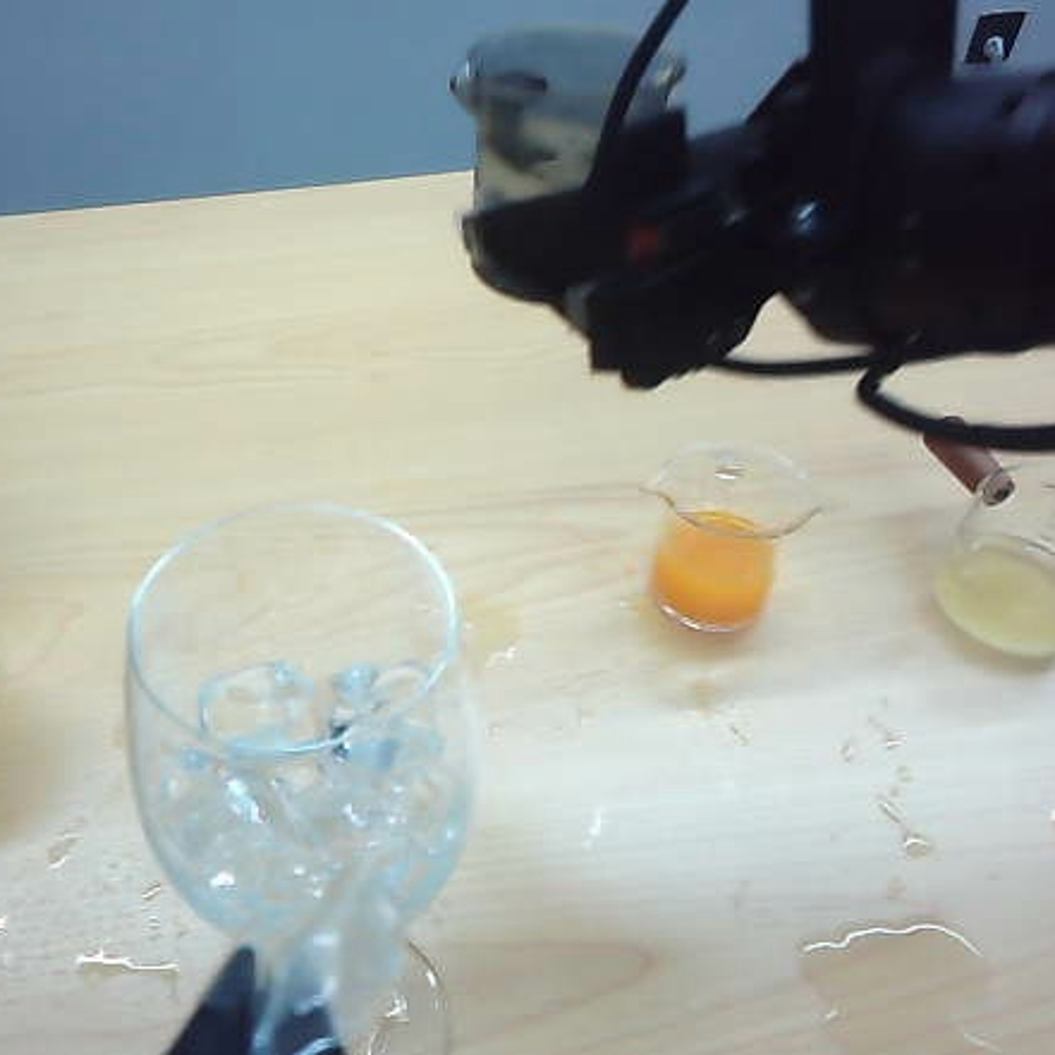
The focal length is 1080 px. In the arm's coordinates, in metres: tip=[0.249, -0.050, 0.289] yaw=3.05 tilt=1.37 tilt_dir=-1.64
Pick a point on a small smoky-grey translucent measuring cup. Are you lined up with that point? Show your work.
Small smoky-grey translucent measuring cup: pixel (556, 125)
Going straight down, the gripper lands: below the picture
Gap right in the picture ≈ 0.053 m
Gap up in the picture ≈ 0.254 m
Picture right, in the arm's axes = (cos(yaw), sin(yaw)) = (cos(3.05), sin(3.05)) = (-0.996, 0.091)
Picture up, in the arm's axes = (-sin(yaw), cos(yaw)) = (-0.091, -0.996)
Move = gap right × picture right + gap up × picture up = 0.053 × (-0.996, 0.091) + 0.254 × (-0.091, -0.996) = (-0.076, -0.248) m
Goal = tip + move = (0.249, -0.050) + (-0.076, -0.248) = (0.173, -0.298) m
Distance to move = √((-0.076)² + (-0.248)²) = 0.259 m
Lined up (within 0.02 m)? 0.259 ≥ 0.02, so no
